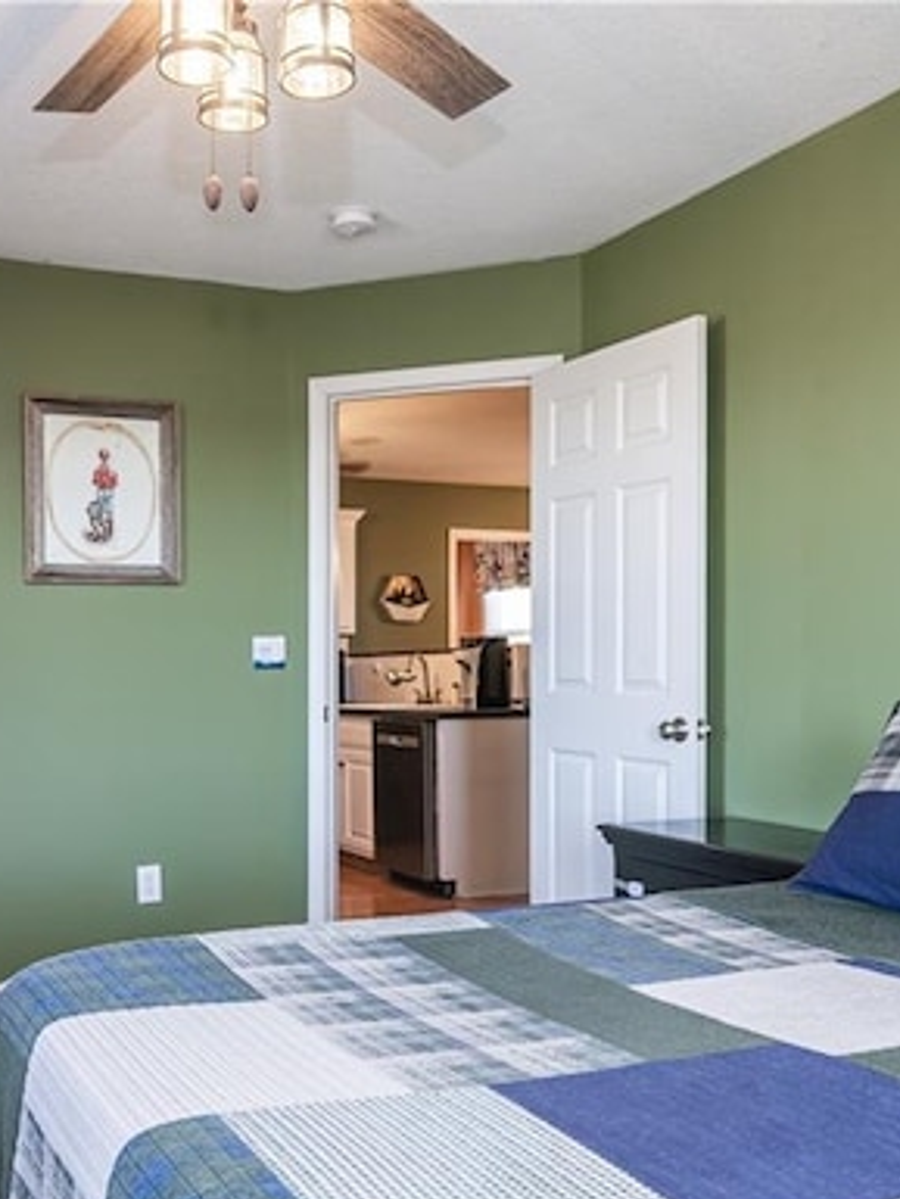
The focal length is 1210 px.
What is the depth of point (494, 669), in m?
6.463
